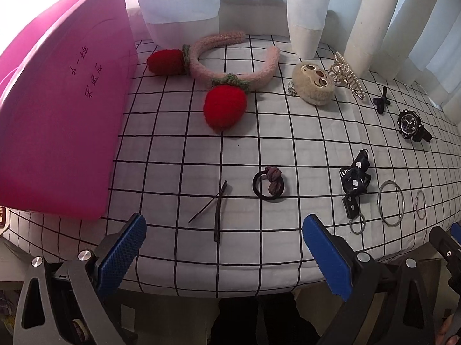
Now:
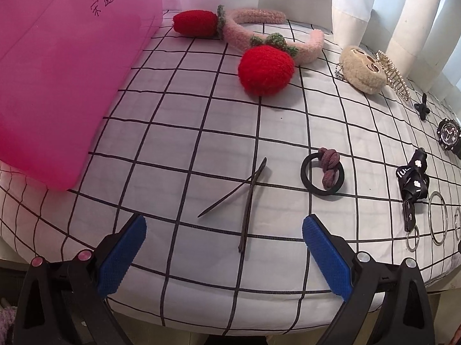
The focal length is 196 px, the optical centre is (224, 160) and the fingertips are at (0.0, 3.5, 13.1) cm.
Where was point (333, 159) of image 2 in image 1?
[275, 175]
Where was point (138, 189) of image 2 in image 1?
[149, 210]
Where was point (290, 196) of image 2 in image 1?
[246, 203]
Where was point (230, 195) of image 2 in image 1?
[206, 206]
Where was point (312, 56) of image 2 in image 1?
[265, 81]
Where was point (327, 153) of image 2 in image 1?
[270, 171]
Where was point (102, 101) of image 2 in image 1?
[109, 151]
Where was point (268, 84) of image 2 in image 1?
[225, 123]
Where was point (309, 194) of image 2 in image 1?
[259, 200]
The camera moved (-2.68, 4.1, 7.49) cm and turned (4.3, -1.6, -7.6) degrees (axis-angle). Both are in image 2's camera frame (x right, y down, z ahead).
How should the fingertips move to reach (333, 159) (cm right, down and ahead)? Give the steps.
Same point in image 1: (275, 175)
Lens distortion: too large to triangulate
Estimated depth ≈ 13.6 cm
Right of the camera ≈ 8.5 cm
Down from the camera ≈ 0.0 cm
Offset = (right, down, depth) - fingertips = (8.5, 0.0, 13.6) - (0.0, 3.5, 13.1) = (8.5, -3.5, 0.5) cm
Would closing now pinch that exact spot? no
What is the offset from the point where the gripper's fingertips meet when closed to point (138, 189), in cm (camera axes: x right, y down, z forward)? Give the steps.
Same point in image 1: (149, 210)
Lens distortion: too large to triangulate
Estimated depth ≈ 13.7 cm
Right of the camera ≈ -6.5 cm
Down from the camera ≈ 2.2 cm
Offset = (right, down, depth) - fingertips = (-6.5, 2.2, 13.7) - (0.0, 3.5, 13.1) = (-6.5, -1.3, 0.6) cm
Would closing now pinch that exact spot? no
